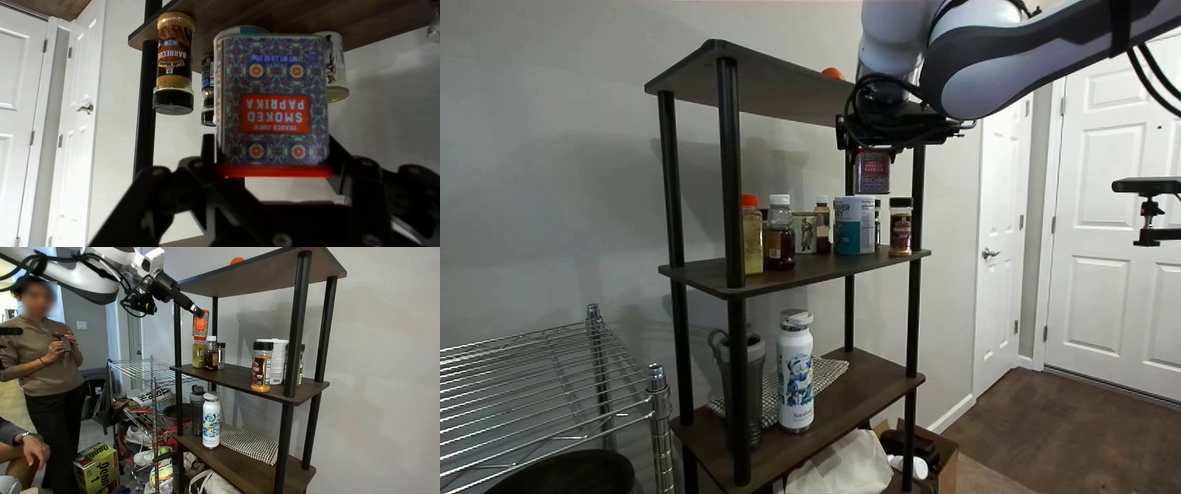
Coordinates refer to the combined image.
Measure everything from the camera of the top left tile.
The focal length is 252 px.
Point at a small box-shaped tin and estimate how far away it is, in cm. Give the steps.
Pixel: (273, 80)
Endpoints: (272, 34), (272, 164)
Size in the image = 164 - 34 = 130 px
Actual size: about 7.2 cm
Depth = focal length * actual size / size in the image = 252 * 7.2 / 130 = 14.0 cm
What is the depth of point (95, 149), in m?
1.492
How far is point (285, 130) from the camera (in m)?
0.136
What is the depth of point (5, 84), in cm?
190.6
